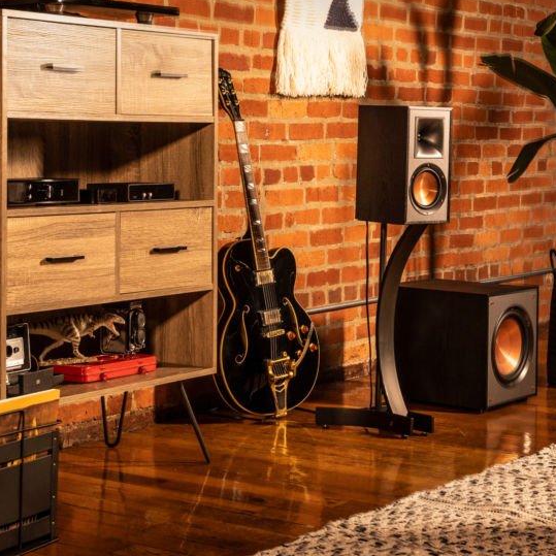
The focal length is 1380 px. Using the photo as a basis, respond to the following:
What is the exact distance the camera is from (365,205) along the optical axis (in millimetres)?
4380

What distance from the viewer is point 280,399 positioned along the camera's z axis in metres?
4.44

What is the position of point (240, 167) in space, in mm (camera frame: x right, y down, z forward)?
(-118, -352, 4409)

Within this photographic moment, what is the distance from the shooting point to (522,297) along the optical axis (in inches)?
189

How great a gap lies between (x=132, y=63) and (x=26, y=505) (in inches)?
44.7

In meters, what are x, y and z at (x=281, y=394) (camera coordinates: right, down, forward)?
(0.01, 0.37, 4.43)

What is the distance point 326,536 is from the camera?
3.11m

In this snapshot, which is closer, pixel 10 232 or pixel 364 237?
pixel 10 232

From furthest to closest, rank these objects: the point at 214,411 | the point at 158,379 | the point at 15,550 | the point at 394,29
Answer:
the point at 394,29
the point at 214,411
the point at 158,379
the point at 15,550

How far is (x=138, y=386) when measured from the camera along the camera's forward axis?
3548mm

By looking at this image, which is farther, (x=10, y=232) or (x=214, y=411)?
(x=214, y=411)

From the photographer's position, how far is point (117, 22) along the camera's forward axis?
345cm

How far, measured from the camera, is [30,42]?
313 centimetres

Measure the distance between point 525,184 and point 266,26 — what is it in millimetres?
2076

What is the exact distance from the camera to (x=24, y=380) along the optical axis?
124 inches

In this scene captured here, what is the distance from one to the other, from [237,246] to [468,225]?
1856mm

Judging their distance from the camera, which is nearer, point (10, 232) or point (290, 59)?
point (10, 232)

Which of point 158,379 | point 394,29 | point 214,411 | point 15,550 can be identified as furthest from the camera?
point 394,29

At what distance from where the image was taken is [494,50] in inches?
239

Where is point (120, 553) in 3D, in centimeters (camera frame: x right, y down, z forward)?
(-34, 58, 300)

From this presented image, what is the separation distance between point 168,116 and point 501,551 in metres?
1.40

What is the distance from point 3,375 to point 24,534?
1.15 ft

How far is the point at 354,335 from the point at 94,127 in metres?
1.69
